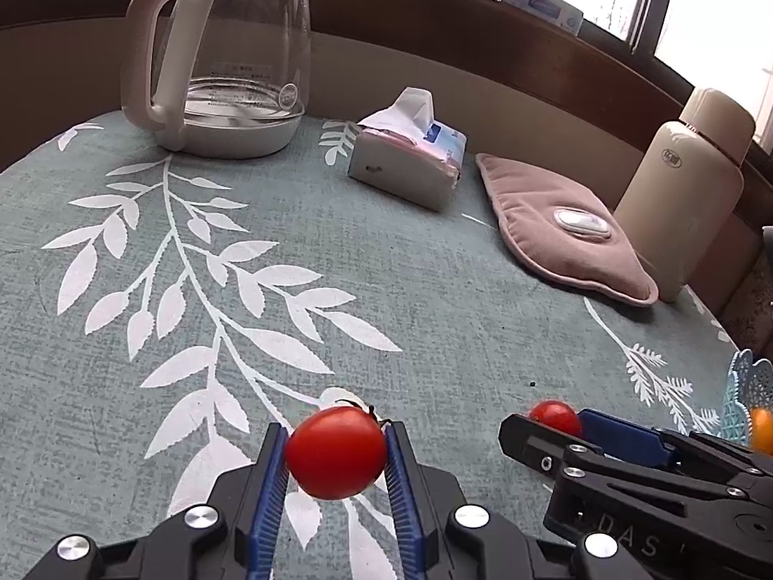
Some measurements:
Is it false that the red cherry tomato @ (338, 452) is bigger than the tissue pack @ (408, 155) in real life?
yes
If someone assumed the red cherry tomato @ (338, 452) was exactly as large as the tissue pack @ (408, 155), would they underestimate or overestimate the size of the red cherry tomato @ (338, 452)?
overestimate
